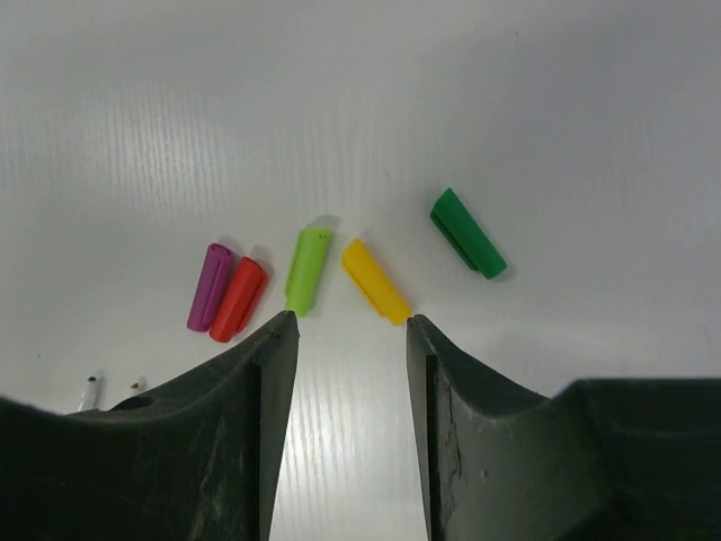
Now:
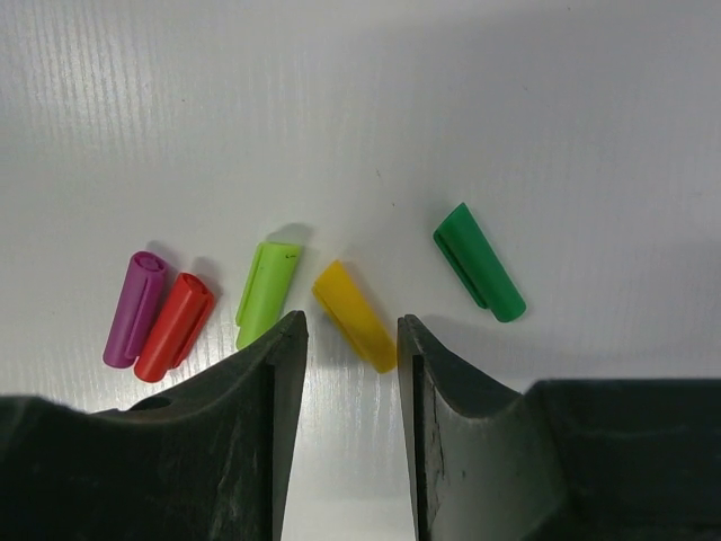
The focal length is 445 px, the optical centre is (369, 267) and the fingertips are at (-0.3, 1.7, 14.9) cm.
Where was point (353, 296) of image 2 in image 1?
[371, 267]
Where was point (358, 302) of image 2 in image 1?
[376, 271]
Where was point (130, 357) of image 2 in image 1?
[206, 323]
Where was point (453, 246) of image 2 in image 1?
[446, 222]
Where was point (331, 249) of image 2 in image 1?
[354, 232]
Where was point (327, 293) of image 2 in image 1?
[352, 266]
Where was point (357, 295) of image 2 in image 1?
[375, 266]
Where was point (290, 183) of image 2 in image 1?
[321, 186]
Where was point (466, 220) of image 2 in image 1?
[454, 201]
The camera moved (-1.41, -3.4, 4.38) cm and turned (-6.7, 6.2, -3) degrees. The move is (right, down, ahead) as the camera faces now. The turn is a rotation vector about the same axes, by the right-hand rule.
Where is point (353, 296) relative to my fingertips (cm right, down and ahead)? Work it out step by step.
Match in image 1: (371, 267)
Lens distortion: small
Corrected for the turn = (371, 267) rotated by (6.7, -6.2, 3) degrees = (324, 213)
Parallax in y = 213 − 296 = -83 px
Pixels from centre = 213 − 267 = -54 px
Depth = (focal length × move down − pixels from centre × move ahead) ÷ parallax = (445 × (-3.4) − (-54) × 4.38) ÷ (-83) = (-1513 − (-236.52)) ÷ (-83) = -1276.48 ÷ (-83) = 15.4 cm
Right of the camera = (x − centre x) × depth ÷ focal length = (353 − 369) × 15.4 ÷ 445 = -0.6 cm
Down from the camera = (y − centre y) × depth ÷ focal length = (296 − 267) × 15.4 ÷ 445 = 1.0 cm
Offset = (right, down, depth) − fingertips = (-0.6, 1.0, 15.4) − (-0.3, 1.7, 14.9) = (-0.3, -0.7, 0.5) cm
Between the fingers? maybe
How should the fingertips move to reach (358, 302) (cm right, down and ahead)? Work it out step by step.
Match in image 1: (376, 271)
Lens distortion: small
Corrected for the turn = (376, 271) rotated by (6.7, -6.2, 3) degrees = (329, 218)
Parallax in y = 218 − 302 = -84 px
Pixels from centre = 218 − 267 = -49 px
Depth = (focal length × move down − pixels from centre × move ahead) ÷ parallax = (445 × (-3.4) − (-49) × 4.38) ÷ (-84) = (-1513 − (-214.62)) ÷ (-84) = -1298.38 ÷ (-84) = 15.5 cm
Right of the camera = (x − centre x) × depth ÷ focal length = (358 − 369) × 15.5 ÷ 445 = -0.4 cm
Down from the camera = (y − centre y) × depth ÷ focal length = (302 − 267) × 15.5 ÷ 445 = 1.2 cm
Offset = (right, down, depth) − fingertips = (-0.4, 1.2, 15.5) − (-0.3, 1.7, 14.9) = (-0.1, -0.5, 0.6) cm
Between the fingers? maybe
